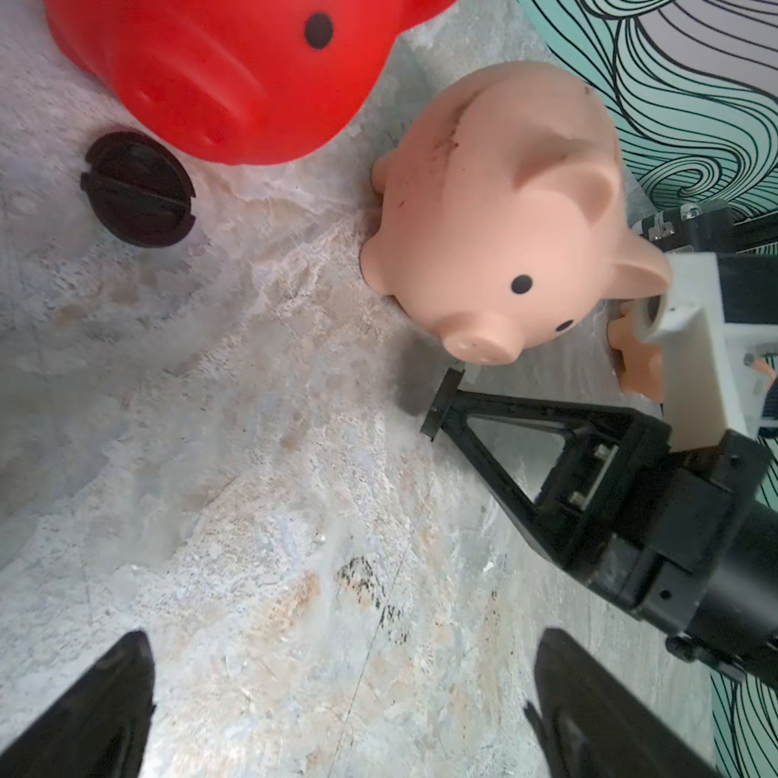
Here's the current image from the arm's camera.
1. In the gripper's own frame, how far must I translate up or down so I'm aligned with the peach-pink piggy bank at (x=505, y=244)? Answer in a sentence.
The TCP, moving up or down in the gripper frame to center on the peach-pink piggy bank at (x=505, y=244), needs to go 6.2 centimeters up.
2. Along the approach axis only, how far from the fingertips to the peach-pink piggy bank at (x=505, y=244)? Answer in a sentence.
In the gripper's forward direction, the gap from the tips to the peach-pink piggy bank at (x=505, y=244) measures 10.7 centimeters.
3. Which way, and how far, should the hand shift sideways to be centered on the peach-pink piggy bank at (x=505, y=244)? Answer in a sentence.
The off-center distance of the peach-pink piggy bank at (x=505, y=244) from the gripper centerline is 6.1 centimeters to the right.
